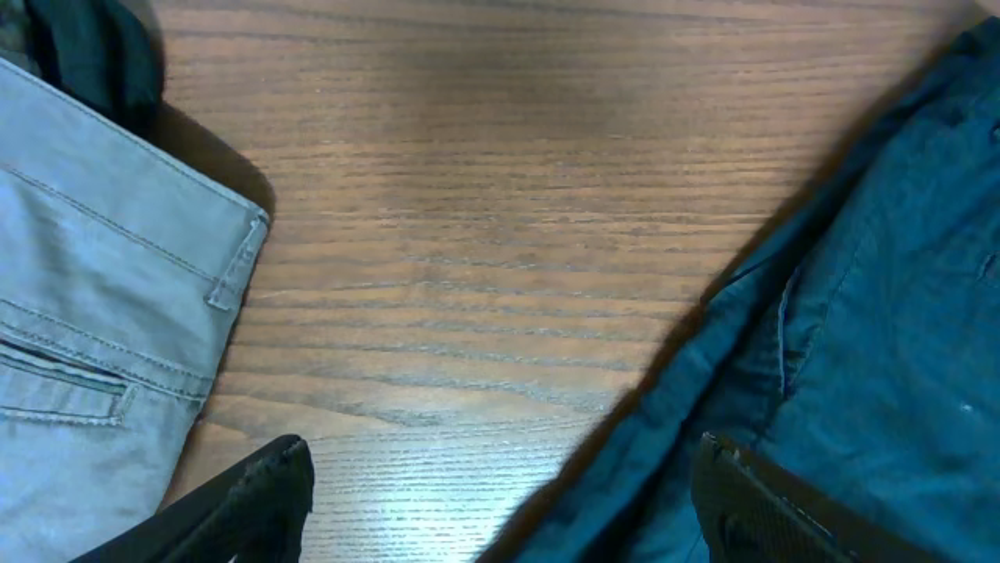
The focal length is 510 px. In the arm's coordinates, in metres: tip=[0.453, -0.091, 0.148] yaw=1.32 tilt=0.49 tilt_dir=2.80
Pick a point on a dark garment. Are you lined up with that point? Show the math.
Dark garment: at (94, 57)
Where the gripper would land: (485, 360)
Error right in the picture: about -0.170 m
Error up in the picture: about 0.133 m
Picture right, in the arm's axes = (cos(yaw), sin(yaw)) = (cos(1.32), sin(1.32)) = (0.248, 0.969)
Picture up, in the arm's axes = (-sin(yaw), cos(yaw)) = (-0.969, 0.248)
Move = error right * picture right + error up * picture up = -0.170 * (0.248, 0.969) + 0.133 * (-0.969, 0.248) = (-0.171, -0.132) m
New position = tip + move = (0.453, -0.091) + (-0.171, -0.132) = (0.282, -0.223) m
Length of the move = sqrt((-0.171)^2 + (-0.132)^2) = 0.216 m
Lined up (within 0.02 m)? 0.216 >= 0.02, so no
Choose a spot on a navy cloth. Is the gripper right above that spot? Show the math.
Navy cloth: at (875, 313)
Where the gripper would land: (485, 360)
Error right in the picture: about 0.182 m
Error up in the picture: about 0.025 m
Picture right, in the arm's axes = (cos(yaw), sin(yaw)) = (cos(1.32), sin(1.32)) = (0.248, 0.969)
Picture up, in the arm's axes = (-sin(yaw), cos(yaw)) = (-0.969, 0.248)
Move = error right * picture right + error up * picture up = 0.182 * (0.248, 0.969) + 0.025 * (-0.969, 0.248) = (0.021, 0.183) m
New position = tip + move = (0.453, -0.091) + (0.021, 0.183) = (0.474, 0.092) m
Length of the move = sqrt(0.021^2 + 0.183^2) = 0.184 m
Lined up (within 0.02 m)? 0.184 >= 0.02, so no
